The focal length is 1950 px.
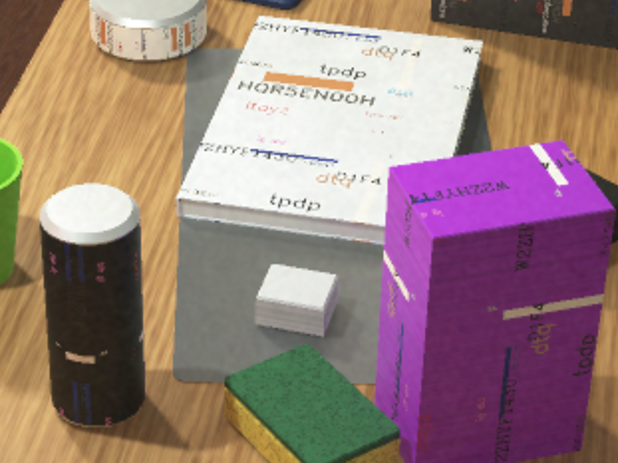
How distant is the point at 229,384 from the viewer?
1.068 metres

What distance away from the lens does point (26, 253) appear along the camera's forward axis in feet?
3.961

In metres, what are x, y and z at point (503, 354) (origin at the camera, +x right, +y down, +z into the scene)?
(0.100, 0.063, 1.016)

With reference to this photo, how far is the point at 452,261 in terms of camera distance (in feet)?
3.180

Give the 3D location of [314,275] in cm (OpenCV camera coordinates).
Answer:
(0.3, 2.6, 116.0)

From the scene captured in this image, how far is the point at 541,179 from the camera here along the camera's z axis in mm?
1000

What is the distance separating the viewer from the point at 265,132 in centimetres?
129.8

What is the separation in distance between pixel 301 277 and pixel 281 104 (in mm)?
204

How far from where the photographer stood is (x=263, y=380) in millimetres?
1070

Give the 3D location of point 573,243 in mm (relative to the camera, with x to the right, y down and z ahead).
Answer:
(131, 6, 986)

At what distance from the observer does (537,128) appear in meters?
1.338

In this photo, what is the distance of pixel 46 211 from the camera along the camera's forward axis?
1.013 metres

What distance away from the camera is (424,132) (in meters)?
1.302
